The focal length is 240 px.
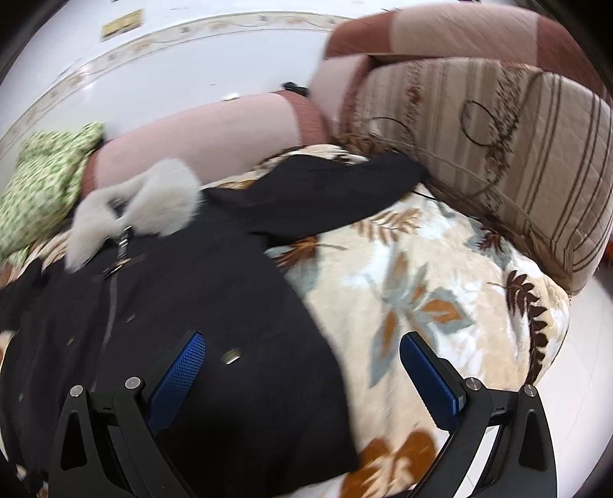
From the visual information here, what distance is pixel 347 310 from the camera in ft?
0.78

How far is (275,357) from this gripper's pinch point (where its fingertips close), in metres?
0.05

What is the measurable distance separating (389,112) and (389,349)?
0.58 meters

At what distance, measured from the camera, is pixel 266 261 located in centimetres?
26.1

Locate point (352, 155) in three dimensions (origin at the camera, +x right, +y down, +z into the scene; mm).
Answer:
(136, -298, 582)

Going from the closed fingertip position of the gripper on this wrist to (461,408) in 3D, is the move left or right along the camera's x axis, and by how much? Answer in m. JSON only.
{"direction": "right", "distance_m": 0.052}

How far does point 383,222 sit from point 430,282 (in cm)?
14.2

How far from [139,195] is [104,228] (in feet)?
0.32

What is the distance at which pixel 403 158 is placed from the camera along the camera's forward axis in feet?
1.45

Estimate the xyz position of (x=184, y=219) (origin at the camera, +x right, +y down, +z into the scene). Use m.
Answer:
(-0.202, -0.077, 0.362)

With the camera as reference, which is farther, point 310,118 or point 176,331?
point 310,118

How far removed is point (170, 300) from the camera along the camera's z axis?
229 mm

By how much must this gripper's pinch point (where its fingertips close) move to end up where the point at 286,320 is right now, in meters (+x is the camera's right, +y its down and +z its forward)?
(-0.014, 0.009, 0.060)

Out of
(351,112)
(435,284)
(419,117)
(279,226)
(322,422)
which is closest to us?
(322,422)

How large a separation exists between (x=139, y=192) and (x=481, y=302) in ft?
1.98

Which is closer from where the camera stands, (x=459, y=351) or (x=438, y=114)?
(x=459, y=351)

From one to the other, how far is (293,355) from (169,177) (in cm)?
41.6

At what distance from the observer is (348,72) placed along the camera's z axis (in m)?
0.55

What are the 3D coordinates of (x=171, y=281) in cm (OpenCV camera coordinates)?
(-16.1, 2.0, 25.7)

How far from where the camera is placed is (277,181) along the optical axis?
34.9cm

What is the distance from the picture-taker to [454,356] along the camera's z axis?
0.18m

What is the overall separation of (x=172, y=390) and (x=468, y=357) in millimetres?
245

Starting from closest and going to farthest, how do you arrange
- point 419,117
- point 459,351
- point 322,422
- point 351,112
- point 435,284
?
point 322,422 < point 459,351 < point 435,284 < point 419,117 < point 351,112

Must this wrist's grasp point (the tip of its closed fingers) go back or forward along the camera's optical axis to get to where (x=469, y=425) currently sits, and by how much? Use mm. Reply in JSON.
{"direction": "back", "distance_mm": 86}

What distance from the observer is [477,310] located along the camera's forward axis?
0.695ft

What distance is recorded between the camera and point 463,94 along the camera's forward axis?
0.28m

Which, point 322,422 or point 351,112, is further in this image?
point 351,112
